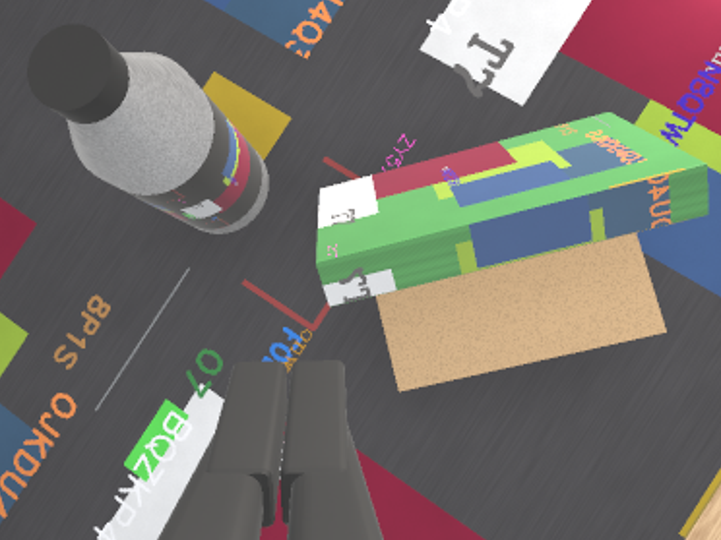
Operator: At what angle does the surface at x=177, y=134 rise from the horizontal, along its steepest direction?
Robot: 64 degrees
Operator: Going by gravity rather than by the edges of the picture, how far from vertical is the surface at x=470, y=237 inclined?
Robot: 57 degrees
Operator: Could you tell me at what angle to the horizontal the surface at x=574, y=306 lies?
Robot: 0 degrees
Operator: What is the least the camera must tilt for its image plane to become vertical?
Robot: 81 degrees
